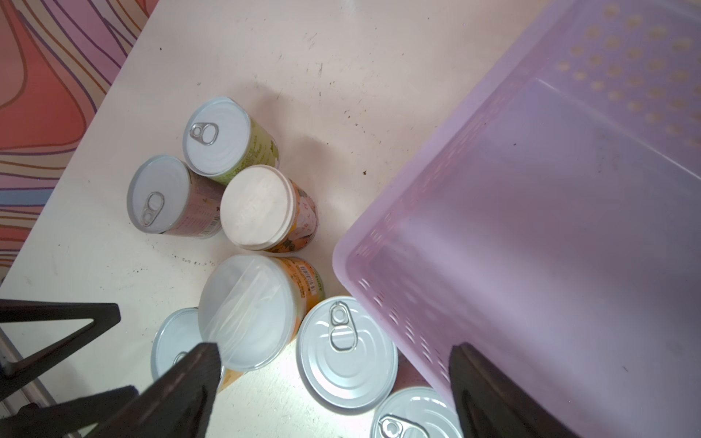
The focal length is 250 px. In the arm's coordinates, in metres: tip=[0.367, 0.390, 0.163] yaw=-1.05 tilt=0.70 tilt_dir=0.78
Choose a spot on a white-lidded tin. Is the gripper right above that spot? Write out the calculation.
White-lidded tin: at (347, 350)
Going straight down, the gripper lands at: (366, 318)
Offset right in the image ≈ -0.015 m
Offset up in the image ≈ -0.022 m
Image right, in the arm's axes = (cos(yaw), sin(yaw)) = (cos(-1.05), sin(-1.05)) = (0.498, -0.867)
Image up, in the arm's axes = (-sin(yaw), cos(yaw)) = (0.867, 0.498)
Move = offset right × image right + offset up × image up = -0.015 × (0.498, -0.867) + (-0.022) × (0.867, 0.498) = (-0.027, 0.002) m
Goal = tip + move = (0.367, 0.390) + (-0.027, 0.002) = (0.340, 0.392) m
Distance to move = √((-0.027)² + 0.002²) = 0.027 m
Lined up (within 0.02 m)? 0.027 ≥ 0.02, so no
